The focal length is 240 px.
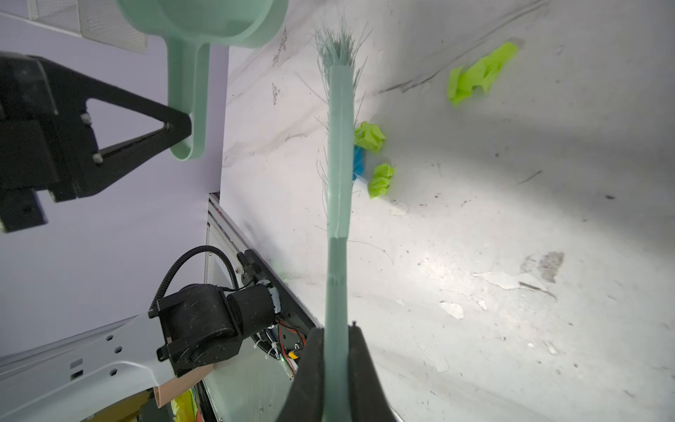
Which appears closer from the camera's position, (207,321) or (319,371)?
(319,371)

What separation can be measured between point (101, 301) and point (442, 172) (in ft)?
2.299

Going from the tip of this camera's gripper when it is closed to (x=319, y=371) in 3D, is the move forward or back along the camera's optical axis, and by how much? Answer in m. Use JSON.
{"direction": "back", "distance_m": 0.024}

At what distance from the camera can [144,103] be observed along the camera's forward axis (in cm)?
15.9

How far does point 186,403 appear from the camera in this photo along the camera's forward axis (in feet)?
2.836

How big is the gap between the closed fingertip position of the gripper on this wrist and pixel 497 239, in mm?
134

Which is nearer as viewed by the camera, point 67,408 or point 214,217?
point 67,408

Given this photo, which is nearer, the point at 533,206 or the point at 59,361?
the point at 533,206

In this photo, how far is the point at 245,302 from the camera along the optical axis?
1.079 feet

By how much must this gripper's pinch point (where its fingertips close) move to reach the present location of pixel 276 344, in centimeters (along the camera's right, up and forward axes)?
(-8.9, -15.9, 28.4)

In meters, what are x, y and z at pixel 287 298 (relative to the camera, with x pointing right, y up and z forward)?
(-0.066, -0.126, 0.341)

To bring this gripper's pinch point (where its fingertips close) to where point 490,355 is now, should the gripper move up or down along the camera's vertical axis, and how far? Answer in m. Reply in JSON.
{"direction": "down", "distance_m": 0.050}

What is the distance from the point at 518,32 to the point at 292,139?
0.240 m

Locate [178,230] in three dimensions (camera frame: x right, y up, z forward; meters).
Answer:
(-0.364, -0.057, 0.558)

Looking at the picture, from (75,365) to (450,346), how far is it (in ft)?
1.121

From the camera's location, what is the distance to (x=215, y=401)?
2.172ft

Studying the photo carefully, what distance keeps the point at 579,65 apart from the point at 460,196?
0.089 meters

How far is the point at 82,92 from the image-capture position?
0.130 meters

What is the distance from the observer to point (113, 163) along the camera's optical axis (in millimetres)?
150

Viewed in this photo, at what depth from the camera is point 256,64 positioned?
1.202 feet

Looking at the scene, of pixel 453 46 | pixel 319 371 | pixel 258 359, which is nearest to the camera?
pixel 319 371

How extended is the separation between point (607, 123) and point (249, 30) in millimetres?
202

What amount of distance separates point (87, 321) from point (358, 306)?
0.619 metres

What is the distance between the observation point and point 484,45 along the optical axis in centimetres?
15.8

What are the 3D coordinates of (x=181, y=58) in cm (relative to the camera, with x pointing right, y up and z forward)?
(-10.9, 9.8, 17.1)

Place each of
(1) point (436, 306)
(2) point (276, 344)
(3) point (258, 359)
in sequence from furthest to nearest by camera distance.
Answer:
(3) point (258, 359)
(2) point (276, 344)
(1) point (436, 306)

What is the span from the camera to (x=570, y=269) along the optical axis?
0.137m
